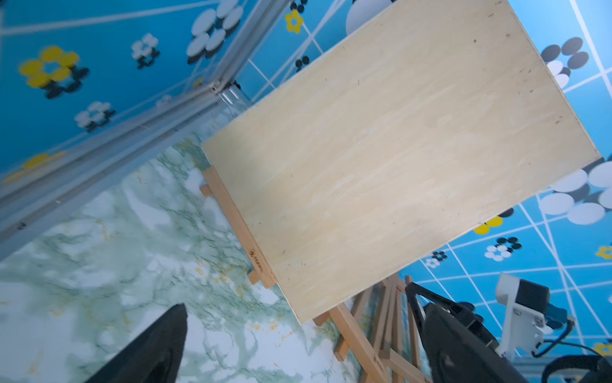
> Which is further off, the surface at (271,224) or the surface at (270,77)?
the surface at (270,77)
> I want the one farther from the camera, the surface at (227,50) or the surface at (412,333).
the surface at (412,333)
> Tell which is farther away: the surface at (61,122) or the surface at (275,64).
the surface at (275,64)
